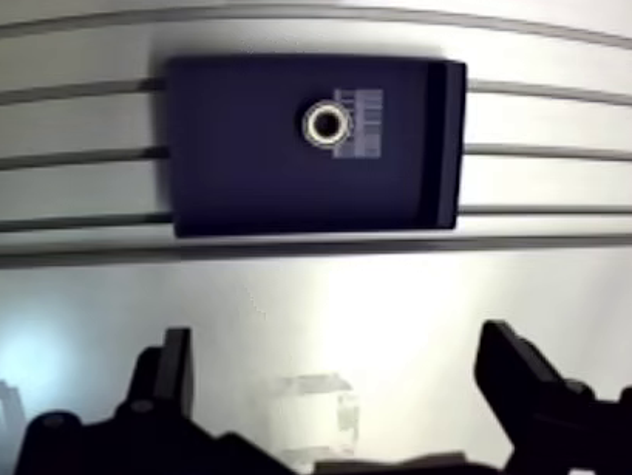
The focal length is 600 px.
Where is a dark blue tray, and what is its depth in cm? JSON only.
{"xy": [231, 175], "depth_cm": 42.8}
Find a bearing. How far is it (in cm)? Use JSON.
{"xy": [323, 123], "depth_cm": 41.1}
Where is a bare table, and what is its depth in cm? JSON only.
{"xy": [14, 283], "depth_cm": 44.7}
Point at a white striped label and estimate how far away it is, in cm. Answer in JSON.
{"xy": [370, 126], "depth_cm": 41.6}
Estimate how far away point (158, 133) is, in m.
0.42
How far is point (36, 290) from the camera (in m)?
0.45
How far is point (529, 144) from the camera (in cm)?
43.0
